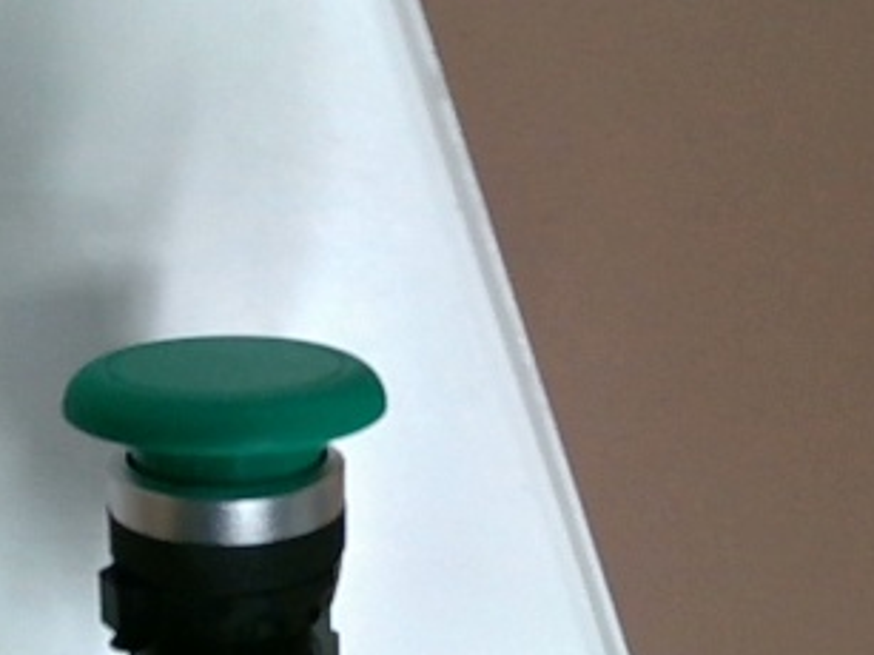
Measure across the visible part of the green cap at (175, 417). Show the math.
True span ≈ 3.7 cm
Endpoints: (66, 417), (377, 417)
Span in the image = 377 − 66 = 311 px
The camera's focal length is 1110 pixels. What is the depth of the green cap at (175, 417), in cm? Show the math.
Distance from the camera = focal length × true span / span in the image = 1110 × 3.7 / 311 = 13.2 cm
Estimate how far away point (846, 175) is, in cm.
33.2
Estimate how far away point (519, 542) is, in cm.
28.5
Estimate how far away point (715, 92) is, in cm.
31.9
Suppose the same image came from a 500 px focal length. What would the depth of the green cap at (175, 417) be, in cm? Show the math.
Distance from the camera = focal length × true span / span in the image = 500 × 3.7 / 311 = 5.9 cm
